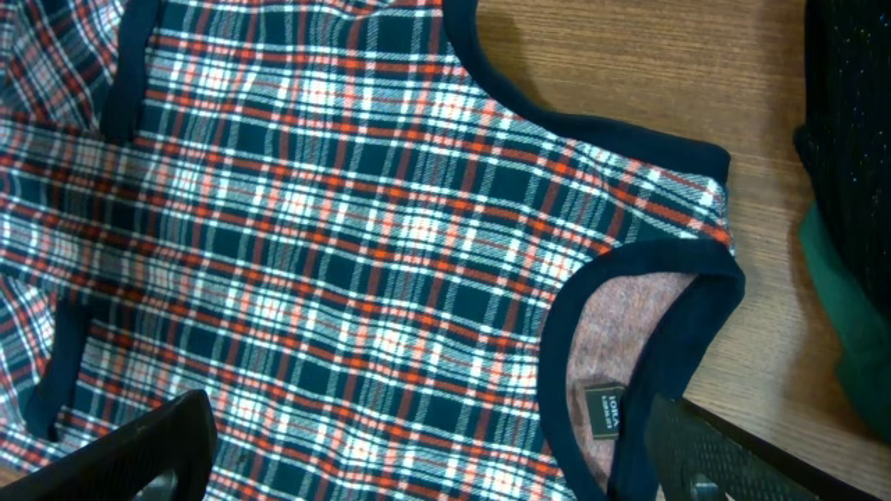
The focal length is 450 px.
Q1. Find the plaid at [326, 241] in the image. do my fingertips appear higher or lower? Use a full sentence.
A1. In the image, the fingertips appear lower than the plaid at [326, 241].

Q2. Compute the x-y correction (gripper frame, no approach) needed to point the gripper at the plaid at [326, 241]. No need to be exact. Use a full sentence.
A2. To center the plaid at [326, 241] on the tool axis, the gripper moves 8 cm left and 5 cm down.

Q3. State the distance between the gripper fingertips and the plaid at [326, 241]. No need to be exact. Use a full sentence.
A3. The distance separating the plaid at [326, 241] from the fingertips is 22 cm.

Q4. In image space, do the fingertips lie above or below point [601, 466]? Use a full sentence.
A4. In the image, the fingertips are above point [601, 466].

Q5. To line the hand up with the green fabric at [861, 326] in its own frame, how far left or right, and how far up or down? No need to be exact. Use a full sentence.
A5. The alignment correction needed for the green fabric at [861, 326] in the tool frame is 21 cm right and 6 cm down.

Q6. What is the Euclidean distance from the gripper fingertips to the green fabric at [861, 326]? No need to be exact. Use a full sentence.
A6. The separation between the fingertips and the green fabric measures 25 cm.

